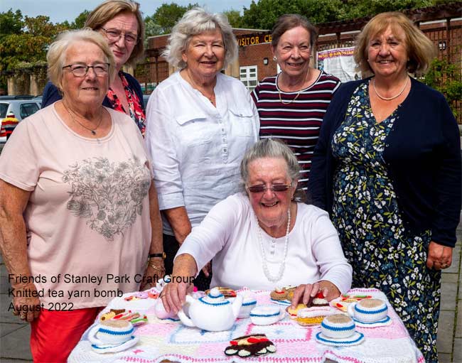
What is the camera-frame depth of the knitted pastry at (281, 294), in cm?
229.7
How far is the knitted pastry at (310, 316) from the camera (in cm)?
207.6
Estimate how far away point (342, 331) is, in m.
1.868
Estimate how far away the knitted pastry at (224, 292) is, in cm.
231.1
